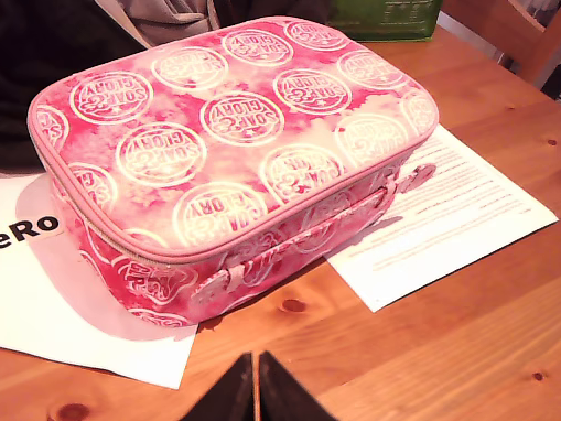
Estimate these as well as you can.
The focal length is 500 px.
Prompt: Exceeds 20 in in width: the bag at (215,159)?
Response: nope

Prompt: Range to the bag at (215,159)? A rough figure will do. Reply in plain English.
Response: The camera sees the bag at (215,159) at a depth of 11 in.

